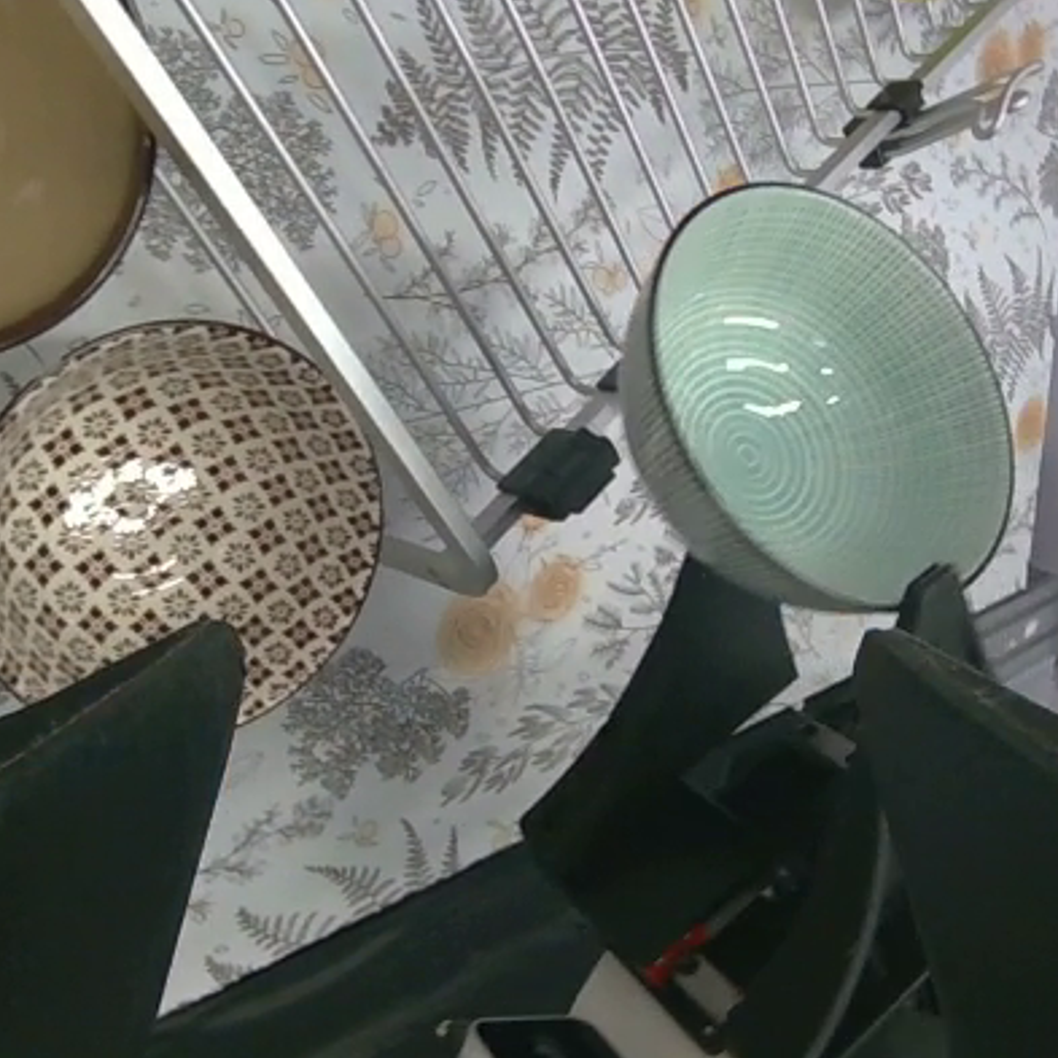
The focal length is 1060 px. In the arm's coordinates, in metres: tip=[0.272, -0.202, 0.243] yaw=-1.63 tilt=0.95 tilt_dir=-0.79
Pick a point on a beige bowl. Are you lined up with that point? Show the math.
Beige bowl: at (179, 480)
Spot straight below the gripper: (54, 457)
Error right in the picture ~ 0.037 m
Error up in the picture ~ -0.012 m
Picture right, in the arm's axes = (cos(yaw), sin(yaw)) = (cos(-1.63), sin(-1.63)) = (-0.059, -0.998)
Picture up, in the arm's axes = (-sin(yaw), cos(yaw)) = (0.998, -0.059)
Move = error right * picture right + error up * picture up = 0.037 * (-0.059, -0.998) + (-0.012) * (0.998, -0.059) = (-0.014, -0.036) m
New position = tip + move = (0.272, -0.202) + (-0.014, -0.036) = (0.258, -0.238) m
Length of the move = sqrt((-0.014)**2 + (-0.036)**2) = 0.039 m
Lined up (within 0.02 m)? 0.039 >= 0.02, so no
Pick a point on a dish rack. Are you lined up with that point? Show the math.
Dish rack: at (555, 52)
Spot straight below the gripper: (54, 457)
Error right in the picture ~ 0.194 m
Error up in the picture ~ 0.133 m
Picture right, in the arm's axes = (cos(yaw), sin(yaw)) = (cos(-1.63), sin(-1.63)) = (-0.059, -0.998)
Picture up, in the arm's axes = (-sin(yaw), cos(yaw)) = (0.998, -0.059)
Move = error right * picture right + error up * picture up = 0.194 * (-0.059, -0.998) + 0.133 * (0.998, -0.059) = (0.121, -0.201) m
New position = tip + move = (0.272, -0.202) + (0.121, -0.201) = (0.393, -0.403) m
Length of the move = sqrt(0.121**2 + (-0.201)**2) = 0.235 m
Lined up (within 0.02 m)? 0.235 >= 0.02, so no
